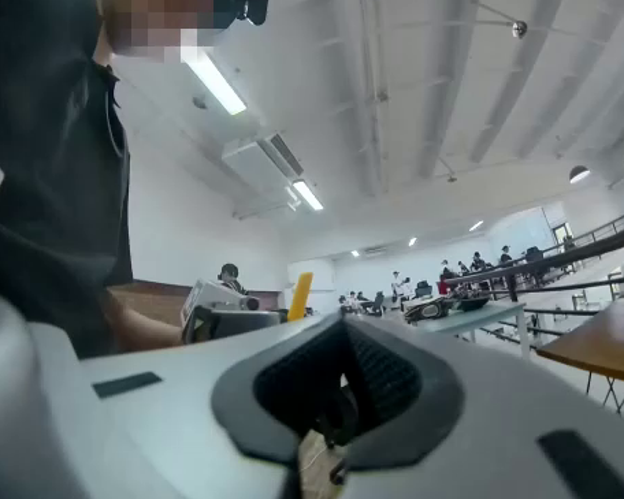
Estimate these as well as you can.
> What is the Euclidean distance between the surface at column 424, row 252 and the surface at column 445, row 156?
approx. 2.82 metres
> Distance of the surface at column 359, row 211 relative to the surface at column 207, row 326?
approx. 5.40 metres
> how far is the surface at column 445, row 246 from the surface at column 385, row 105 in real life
approx. 4.51 metres
